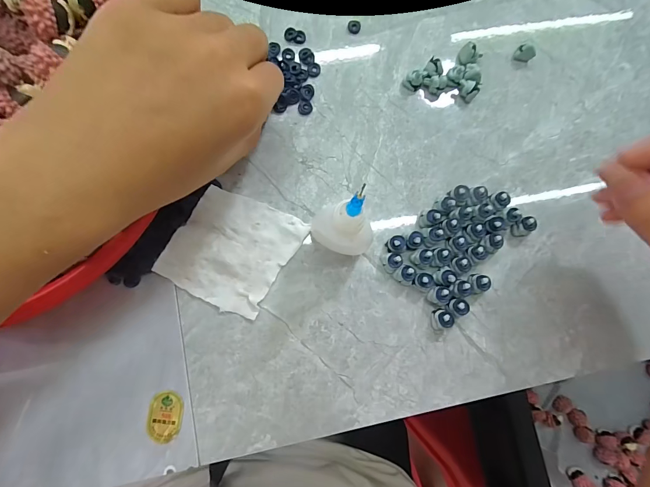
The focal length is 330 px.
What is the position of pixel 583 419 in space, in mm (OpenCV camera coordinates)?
(334, 227, 425)

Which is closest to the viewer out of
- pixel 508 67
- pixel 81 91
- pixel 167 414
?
pixel 81 91

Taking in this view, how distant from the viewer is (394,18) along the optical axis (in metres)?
0.231

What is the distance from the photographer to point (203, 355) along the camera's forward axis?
19.3 centimetres

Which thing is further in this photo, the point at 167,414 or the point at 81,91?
the point at 167,414

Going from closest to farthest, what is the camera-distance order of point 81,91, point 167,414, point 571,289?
point 81,91 < point 167,414 < point 571,289

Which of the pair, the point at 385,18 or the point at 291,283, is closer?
the point at 291,283

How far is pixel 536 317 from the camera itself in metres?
0.206

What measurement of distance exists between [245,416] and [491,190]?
0.208 meters

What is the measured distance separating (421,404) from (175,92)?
203mm

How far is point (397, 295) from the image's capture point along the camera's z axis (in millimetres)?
204

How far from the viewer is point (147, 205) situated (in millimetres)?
141

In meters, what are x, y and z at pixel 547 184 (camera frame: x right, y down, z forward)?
(0.148, -0.039, 0.219)

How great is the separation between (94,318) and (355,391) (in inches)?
6.31

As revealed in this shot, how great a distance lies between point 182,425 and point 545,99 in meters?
0.313

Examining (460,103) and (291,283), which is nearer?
(291,283)

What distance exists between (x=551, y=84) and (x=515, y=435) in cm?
31.7

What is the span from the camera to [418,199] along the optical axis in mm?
213

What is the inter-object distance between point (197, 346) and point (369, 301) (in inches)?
4.17

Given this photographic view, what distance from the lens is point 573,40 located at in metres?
0.234

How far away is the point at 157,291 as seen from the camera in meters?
0.197

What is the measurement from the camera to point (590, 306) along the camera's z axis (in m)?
0.208

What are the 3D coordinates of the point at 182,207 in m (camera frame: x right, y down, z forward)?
(-0.085, -0.022, 0.195)
